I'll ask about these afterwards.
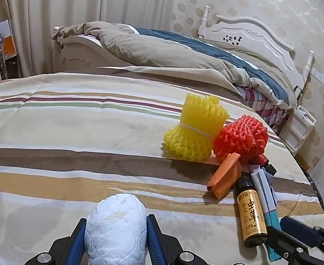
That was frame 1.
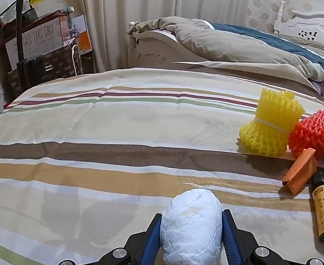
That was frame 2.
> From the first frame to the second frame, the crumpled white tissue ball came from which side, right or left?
left
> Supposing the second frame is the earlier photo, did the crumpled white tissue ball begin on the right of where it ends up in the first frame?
yes
